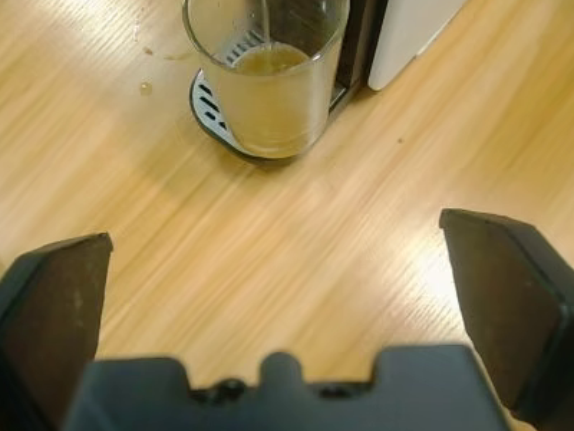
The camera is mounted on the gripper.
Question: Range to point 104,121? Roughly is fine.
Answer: 30 centimeters.

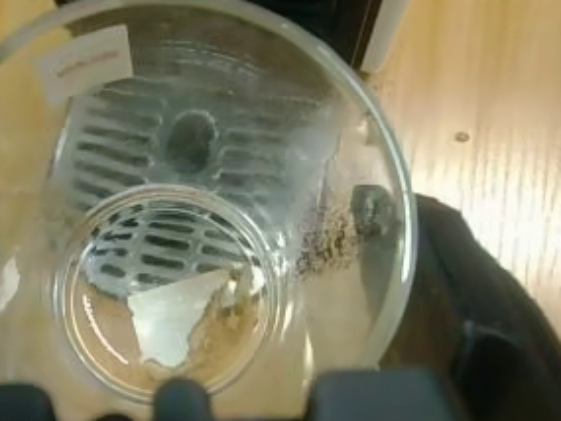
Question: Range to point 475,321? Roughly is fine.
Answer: 9 centimeters.

